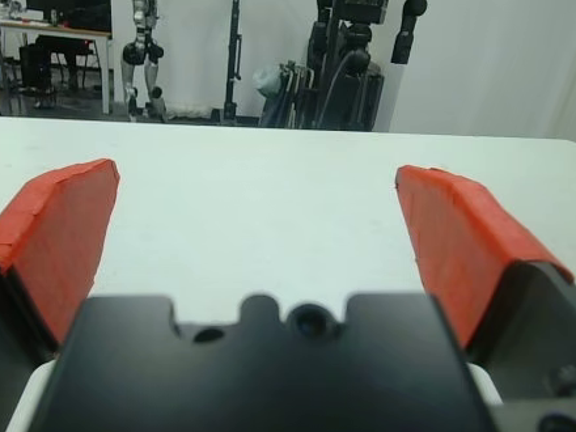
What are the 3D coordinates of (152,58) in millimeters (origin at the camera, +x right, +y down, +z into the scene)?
(-1106, -1289, 3121)

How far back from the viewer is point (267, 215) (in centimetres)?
34.3

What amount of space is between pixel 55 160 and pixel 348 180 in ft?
1.05

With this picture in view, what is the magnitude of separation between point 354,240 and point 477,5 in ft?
9.76

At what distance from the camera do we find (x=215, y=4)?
3232 millimetres

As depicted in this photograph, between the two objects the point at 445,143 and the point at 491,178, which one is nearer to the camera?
the point at 491,178

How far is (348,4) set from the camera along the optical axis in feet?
7.14

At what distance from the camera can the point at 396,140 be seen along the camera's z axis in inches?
28.05

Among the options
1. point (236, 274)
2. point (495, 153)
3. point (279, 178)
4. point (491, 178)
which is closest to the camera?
point (236, 274)

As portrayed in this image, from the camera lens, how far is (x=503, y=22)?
2.71 meters

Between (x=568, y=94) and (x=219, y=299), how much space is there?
350.2 cm

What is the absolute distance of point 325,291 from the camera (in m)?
0.25

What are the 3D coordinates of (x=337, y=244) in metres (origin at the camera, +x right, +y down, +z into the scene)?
(0.038, 0.022, 0.311)

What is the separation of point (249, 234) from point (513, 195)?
1.202 ft

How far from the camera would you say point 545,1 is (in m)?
2.69

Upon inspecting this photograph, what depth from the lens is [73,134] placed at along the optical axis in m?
0.48

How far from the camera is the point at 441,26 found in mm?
2690

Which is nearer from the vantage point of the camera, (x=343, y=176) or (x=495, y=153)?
(x=343, y=176)

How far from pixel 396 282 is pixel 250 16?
11.622 ft

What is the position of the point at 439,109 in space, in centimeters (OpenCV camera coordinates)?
(107.8, -76.5, 289.3)

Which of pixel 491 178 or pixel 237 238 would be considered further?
pixel 491 178

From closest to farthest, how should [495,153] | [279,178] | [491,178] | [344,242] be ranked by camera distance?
[344,242] < [279,178] < [491,178] < [495,153]

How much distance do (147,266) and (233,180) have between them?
183mm
